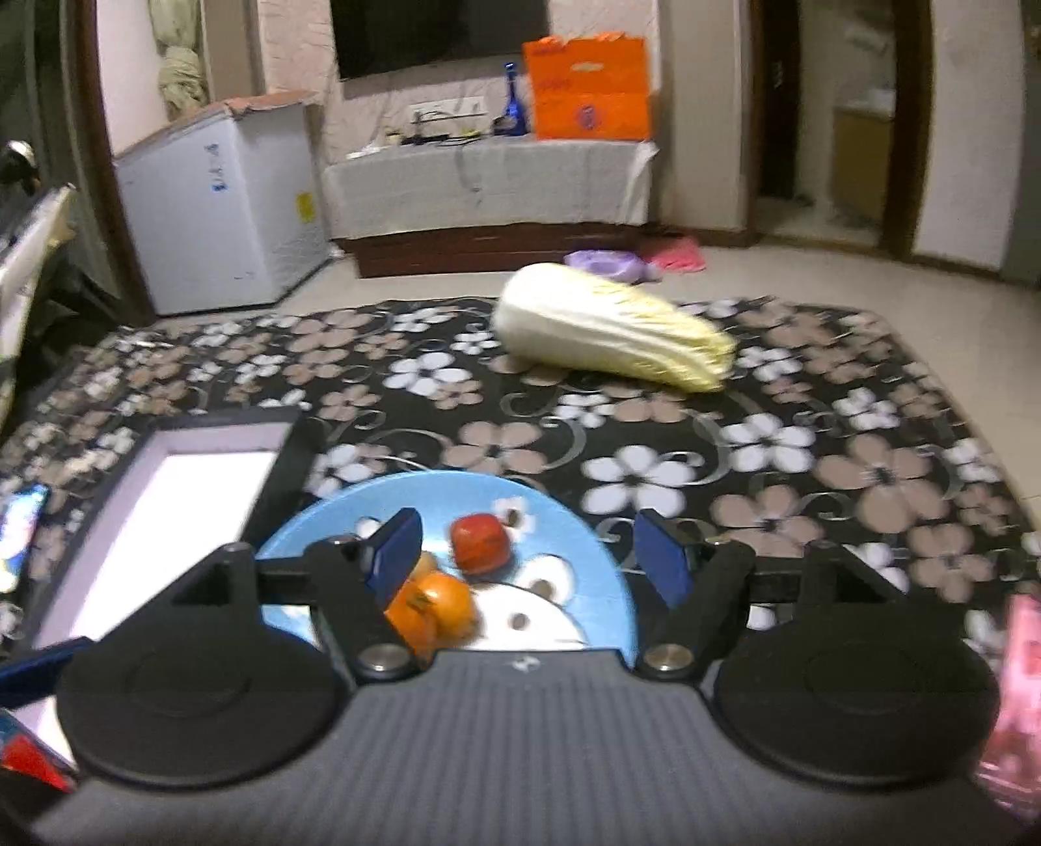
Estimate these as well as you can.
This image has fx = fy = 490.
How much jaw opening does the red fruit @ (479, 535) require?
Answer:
3.0 cm
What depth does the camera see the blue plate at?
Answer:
24.9 cm
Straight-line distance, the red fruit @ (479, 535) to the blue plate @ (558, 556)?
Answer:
4.4 cm
